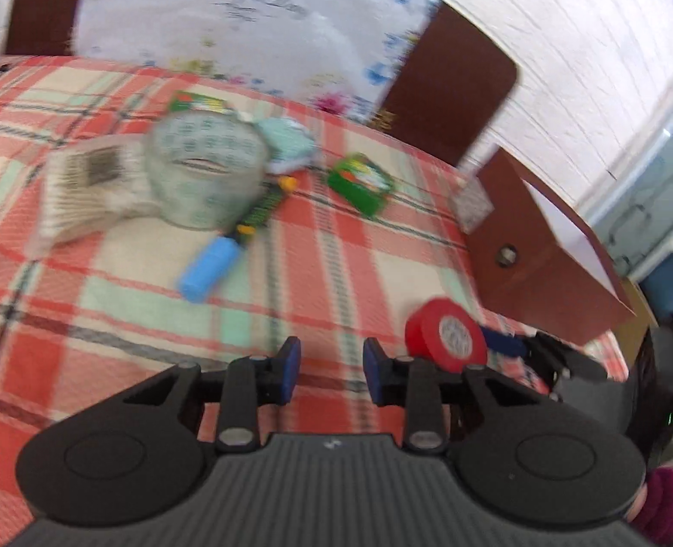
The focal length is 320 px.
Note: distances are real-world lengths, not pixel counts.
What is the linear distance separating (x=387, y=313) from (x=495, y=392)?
13.8 cm

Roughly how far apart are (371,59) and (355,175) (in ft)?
0.71

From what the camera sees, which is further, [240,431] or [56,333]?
[56,333]

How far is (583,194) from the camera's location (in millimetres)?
651

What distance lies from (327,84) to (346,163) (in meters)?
0.18

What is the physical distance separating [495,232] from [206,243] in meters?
0.27

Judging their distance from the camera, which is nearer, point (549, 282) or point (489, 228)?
point (549, 282)

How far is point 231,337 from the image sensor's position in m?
0.15

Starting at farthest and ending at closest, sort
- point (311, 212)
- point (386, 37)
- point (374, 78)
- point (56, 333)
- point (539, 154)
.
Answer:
point (539, 154) → point (374, 78) → point (386, 37) → point (311, 212) → point (56, 333)

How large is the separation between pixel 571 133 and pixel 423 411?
0.73 m

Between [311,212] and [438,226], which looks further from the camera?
[438,226]

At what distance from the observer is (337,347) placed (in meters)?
0.18

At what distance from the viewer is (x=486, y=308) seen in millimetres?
288

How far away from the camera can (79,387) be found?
0.10 metres

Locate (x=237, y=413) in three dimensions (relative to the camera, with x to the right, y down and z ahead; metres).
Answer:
(-0.024, 0.034, 0.069)

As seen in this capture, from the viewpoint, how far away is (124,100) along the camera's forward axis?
0.22 m

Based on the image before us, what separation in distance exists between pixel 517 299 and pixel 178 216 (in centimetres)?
29.2

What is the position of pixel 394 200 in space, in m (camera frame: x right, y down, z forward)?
(0.060, -0.075, 0.325)

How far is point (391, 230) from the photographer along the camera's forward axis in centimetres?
28.6

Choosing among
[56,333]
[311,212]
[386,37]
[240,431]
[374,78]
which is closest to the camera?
[240,431]

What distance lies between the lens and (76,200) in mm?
128

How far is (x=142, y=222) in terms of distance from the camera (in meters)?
0.17

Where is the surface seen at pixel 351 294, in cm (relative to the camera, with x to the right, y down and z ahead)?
(1.0, 1.4, 21.2)
